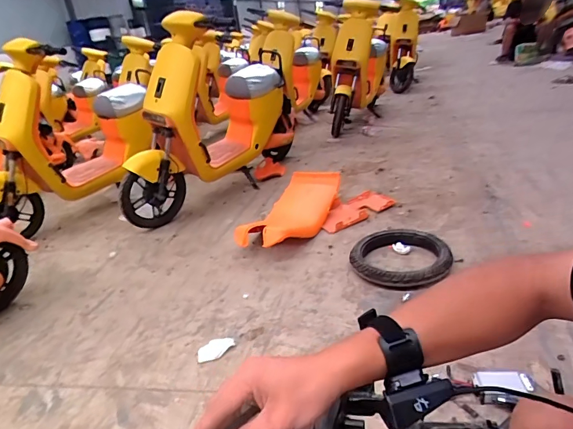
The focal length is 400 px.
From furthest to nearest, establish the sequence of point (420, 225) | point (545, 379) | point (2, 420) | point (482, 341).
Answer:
point (420, 225)
point (2, 420)
point (545, 379)
point (482, 341)

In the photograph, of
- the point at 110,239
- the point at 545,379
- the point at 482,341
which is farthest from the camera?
the point at 110,239

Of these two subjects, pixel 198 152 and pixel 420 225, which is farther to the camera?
pixel 198 152

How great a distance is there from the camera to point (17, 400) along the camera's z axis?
1.158 meters

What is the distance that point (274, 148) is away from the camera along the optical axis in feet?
9.489

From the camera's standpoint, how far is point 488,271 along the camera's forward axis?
38.2cm

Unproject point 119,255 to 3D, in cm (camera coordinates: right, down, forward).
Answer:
(-80.4, 19.9, 190.6)

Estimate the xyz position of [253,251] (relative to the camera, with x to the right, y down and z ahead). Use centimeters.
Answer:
(-14.7, 16.3, 175.5)

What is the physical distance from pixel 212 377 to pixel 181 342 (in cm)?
17.5

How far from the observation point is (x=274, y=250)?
1.692 m

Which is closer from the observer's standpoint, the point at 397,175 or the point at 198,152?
the point at 198,152

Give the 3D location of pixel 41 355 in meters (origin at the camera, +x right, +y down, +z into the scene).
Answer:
(-0.813, 0.468, 1.316)

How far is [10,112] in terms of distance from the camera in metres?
1.972

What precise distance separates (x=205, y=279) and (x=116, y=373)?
0.503 meters

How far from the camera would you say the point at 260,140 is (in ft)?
8.906

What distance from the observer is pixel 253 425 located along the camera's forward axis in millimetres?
343

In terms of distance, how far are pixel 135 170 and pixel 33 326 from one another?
2.613ft

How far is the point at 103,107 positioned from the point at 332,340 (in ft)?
6.654

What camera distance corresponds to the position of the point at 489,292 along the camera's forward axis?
0.373m

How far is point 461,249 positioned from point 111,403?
1.307 m

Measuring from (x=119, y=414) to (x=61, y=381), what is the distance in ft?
0.900

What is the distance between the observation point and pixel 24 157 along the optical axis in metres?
2.095

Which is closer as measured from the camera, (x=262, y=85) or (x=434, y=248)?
(x=434, y=248)
